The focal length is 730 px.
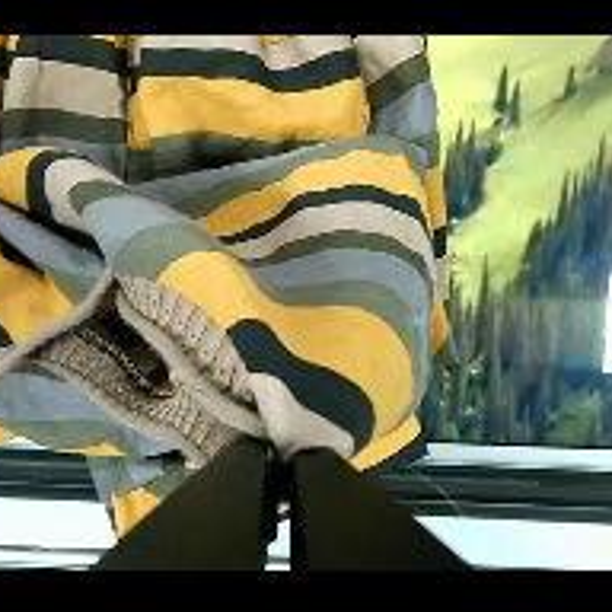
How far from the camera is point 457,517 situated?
16.62 inches

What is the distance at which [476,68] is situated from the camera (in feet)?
1.32

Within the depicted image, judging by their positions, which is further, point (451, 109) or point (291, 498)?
point (451, 109)

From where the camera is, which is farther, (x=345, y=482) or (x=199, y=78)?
(x=199, y=78)

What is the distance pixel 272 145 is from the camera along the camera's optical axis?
0.37 m

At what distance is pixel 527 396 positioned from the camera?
41.9cm

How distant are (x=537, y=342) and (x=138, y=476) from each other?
0.23 meters

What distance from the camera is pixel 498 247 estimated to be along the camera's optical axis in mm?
411

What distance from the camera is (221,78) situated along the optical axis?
358 mm

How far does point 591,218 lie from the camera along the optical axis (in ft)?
1.35

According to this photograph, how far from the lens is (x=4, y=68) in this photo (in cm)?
37.3

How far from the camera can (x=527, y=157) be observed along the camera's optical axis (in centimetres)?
40.8

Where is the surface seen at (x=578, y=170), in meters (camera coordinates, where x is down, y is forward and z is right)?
(-0.073, 0.409, 0.146)

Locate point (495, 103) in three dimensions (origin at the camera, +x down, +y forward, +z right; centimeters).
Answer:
(-10.8, 40.5, 10.1)

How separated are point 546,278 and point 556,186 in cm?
5.0

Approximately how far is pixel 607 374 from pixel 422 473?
0.382 feet

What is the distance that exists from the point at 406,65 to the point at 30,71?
0.18 meters

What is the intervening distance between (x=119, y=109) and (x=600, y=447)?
0.32 m

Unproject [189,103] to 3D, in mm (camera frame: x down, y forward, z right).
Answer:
(-98, 359, -57)

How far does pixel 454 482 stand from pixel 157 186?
0.23 m

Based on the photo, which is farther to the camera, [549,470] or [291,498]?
[549,470]
